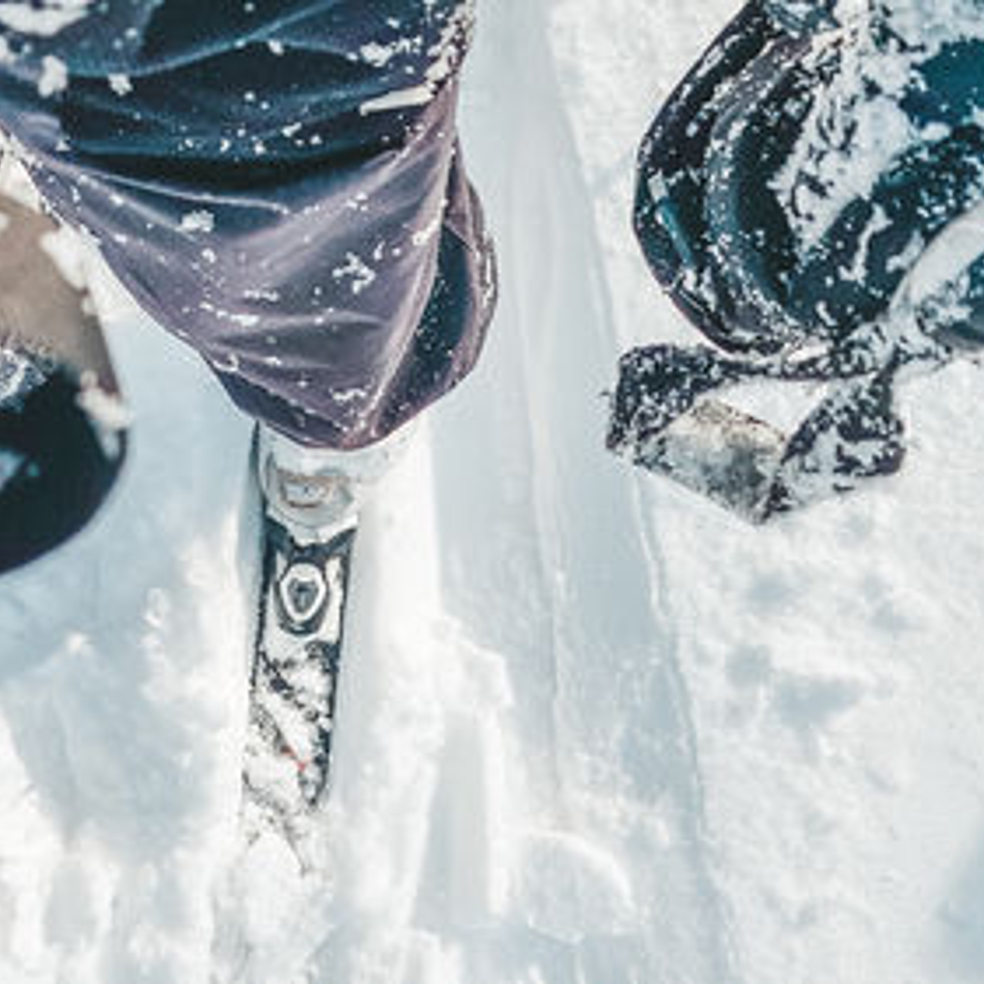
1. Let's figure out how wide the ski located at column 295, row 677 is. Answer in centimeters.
Roughly 9.1 cm.
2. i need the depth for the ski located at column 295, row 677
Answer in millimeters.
That's 1670 mm.
